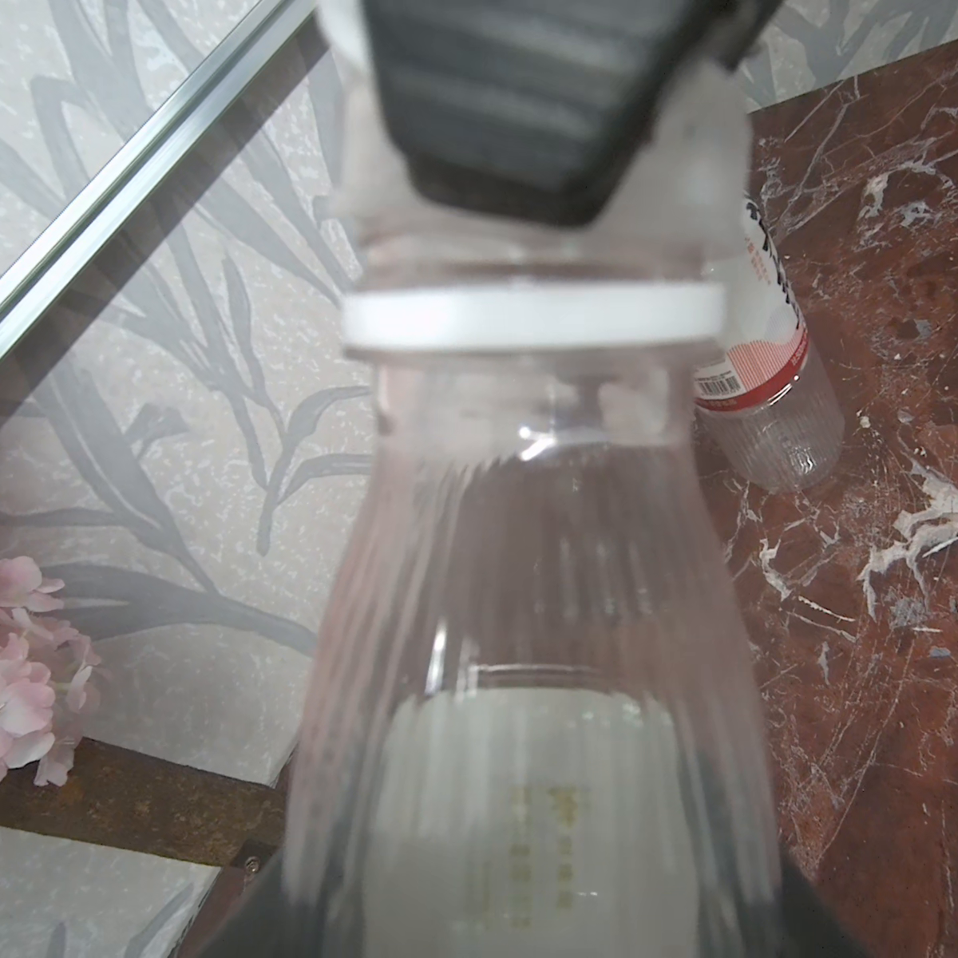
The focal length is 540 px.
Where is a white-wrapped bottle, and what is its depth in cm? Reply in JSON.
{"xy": [769, 410], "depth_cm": 30.7}
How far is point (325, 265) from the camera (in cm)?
54.9
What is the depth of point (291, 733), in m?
0.592
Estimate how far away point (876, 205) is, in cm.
45.4
